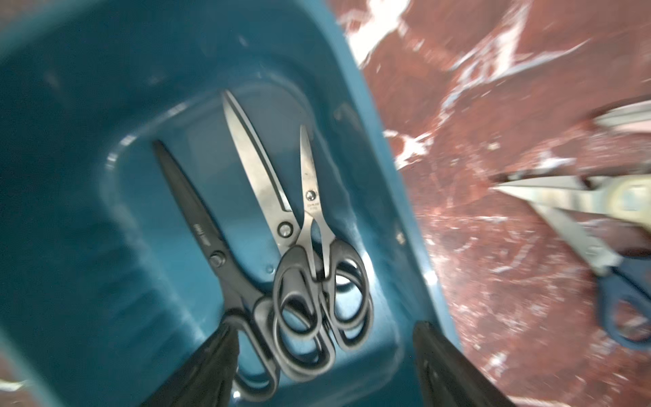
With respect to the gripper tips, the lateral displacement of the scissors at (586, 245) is 18.2 centimetres right.
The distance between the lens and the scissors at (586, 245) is 15.8 centimetres.
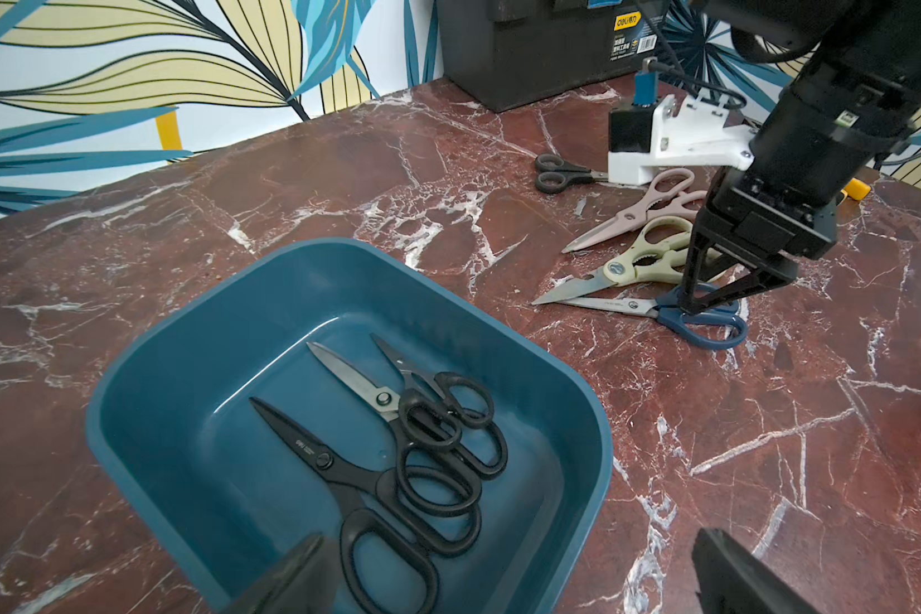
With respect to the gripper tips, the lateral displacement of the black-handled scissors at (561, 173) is 5.4 centimetres right.
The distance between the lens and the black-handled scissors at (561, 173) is 42.8 centimetres.
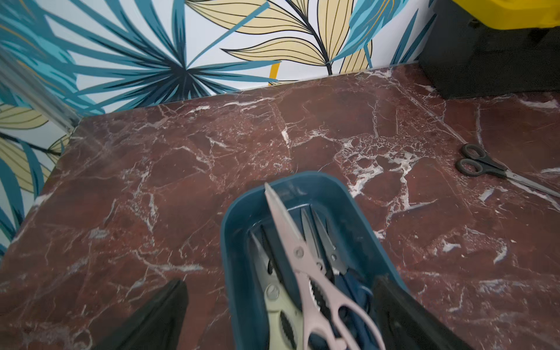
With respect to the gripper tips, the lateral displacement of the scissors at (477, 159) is 32.9 centimetres right.
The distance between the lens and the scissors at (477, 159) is 32.6 centimetres.
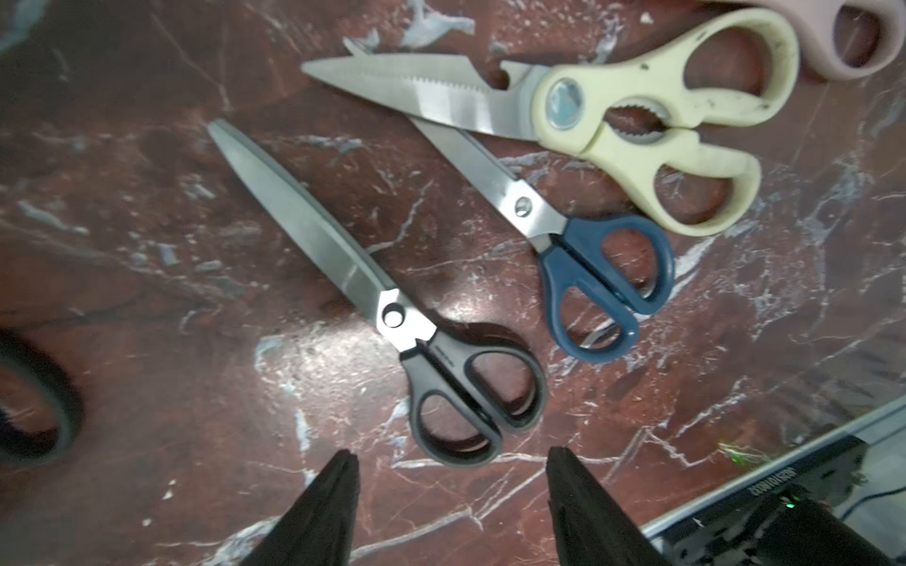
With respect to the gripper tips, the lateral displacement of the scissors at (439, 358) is 0.6 centimetres left.
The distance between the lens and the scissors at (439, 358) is 13.5 centimetres.
